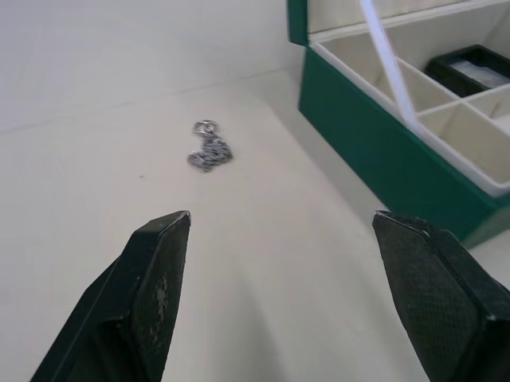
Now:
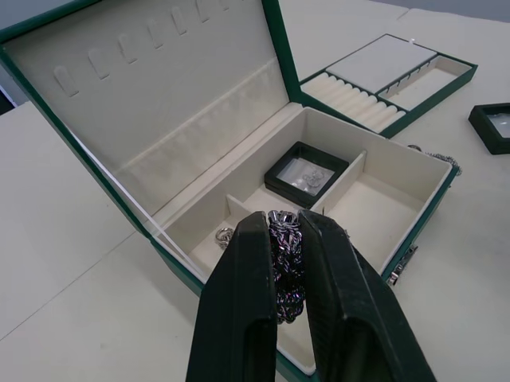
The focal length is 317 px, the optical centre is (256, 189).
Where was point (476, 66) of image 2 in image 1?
out of view
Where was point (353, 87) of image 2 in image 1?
out of view
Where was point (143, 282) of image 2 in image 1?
[263, 114]
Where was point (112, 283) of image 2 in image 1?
[231, 106]
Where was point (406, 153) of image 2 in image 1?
out of view
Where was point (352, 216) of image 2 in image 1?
out of view
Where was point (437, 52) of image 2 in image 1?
out of view
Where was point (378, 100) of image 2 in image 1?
out of view
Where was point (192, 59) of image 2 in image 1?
out of view
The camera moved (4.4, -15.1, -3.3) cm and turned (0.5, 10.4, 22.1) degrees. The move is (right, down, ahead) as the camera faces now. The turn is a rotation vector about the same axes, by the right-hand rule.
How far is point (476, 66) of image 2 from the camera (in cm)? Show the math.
Match in image 1: out of view, so can't triangulate
Depth by eye ≈ 43.2 cm
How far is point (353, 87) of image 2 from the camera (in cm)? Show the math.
Match in image 1: out of view, so can't triangulate
Depth by eye ≈ 45.3 cm
